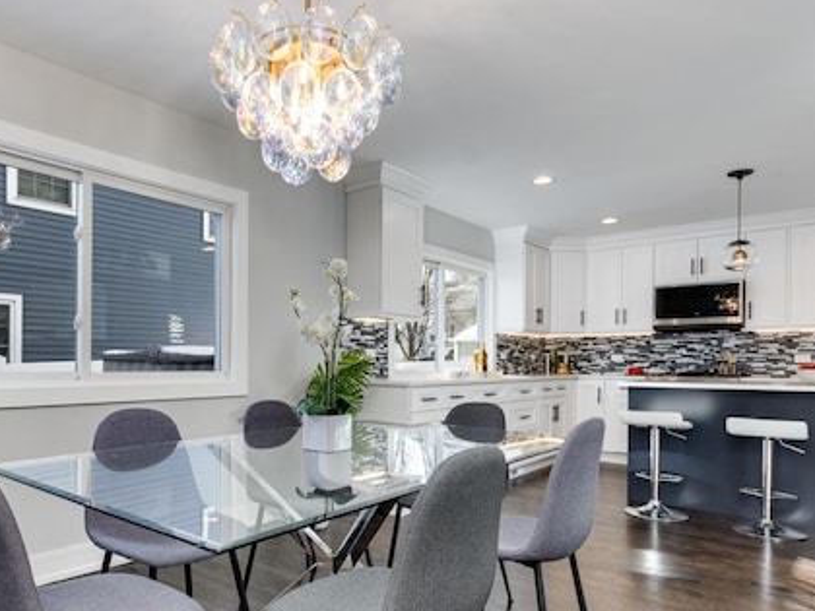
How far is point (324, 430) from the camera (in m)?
2.271
